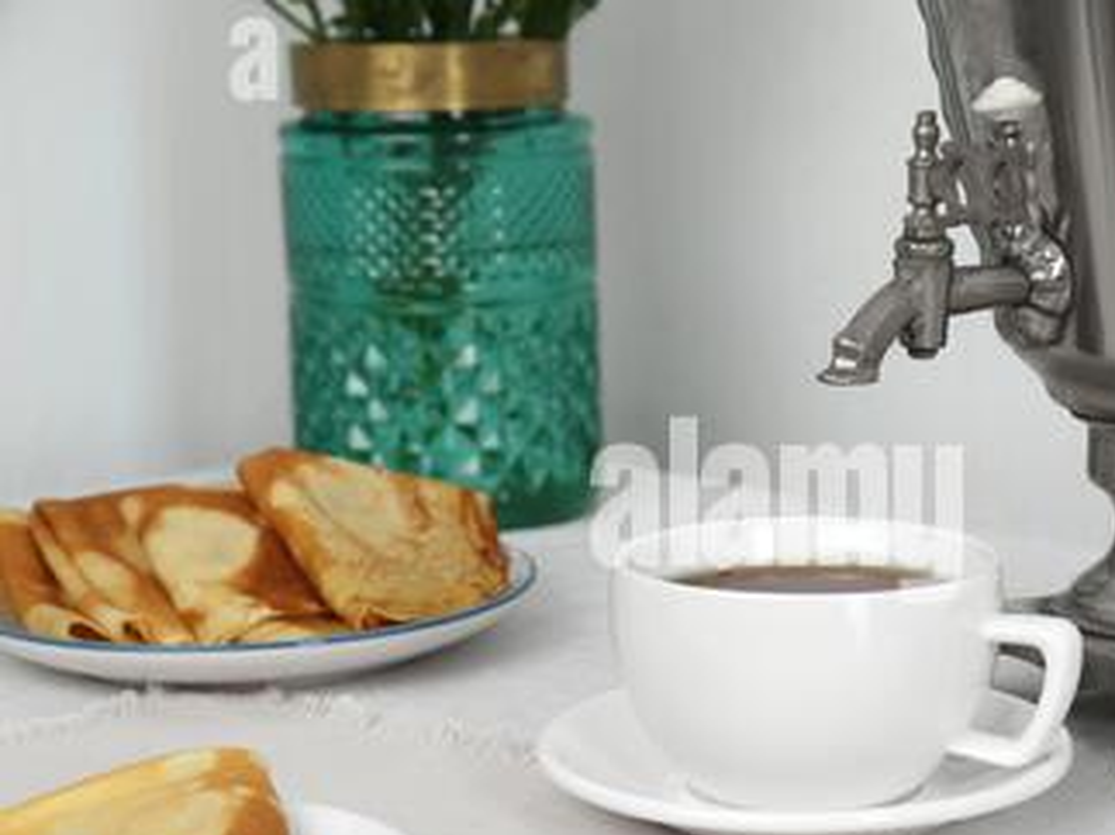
The rolled crepe at [377, 536] and the white ceramic cup at [826, 664]: distance? around 0.30m
So how far away from us is pixel [764, 571] in this picture? around 1.10m
i need the depth for the white saucer at [657, 788] around 1.07m
How far are the white saucer at [657, 788] and pixel [612, 167] from each other? around 0.69m
How far from the camera would you say the glass jar at [450, 298] is? around 1.49m
How far does the camera sit from the rolled crepe at [377, 536]? around 1.29m
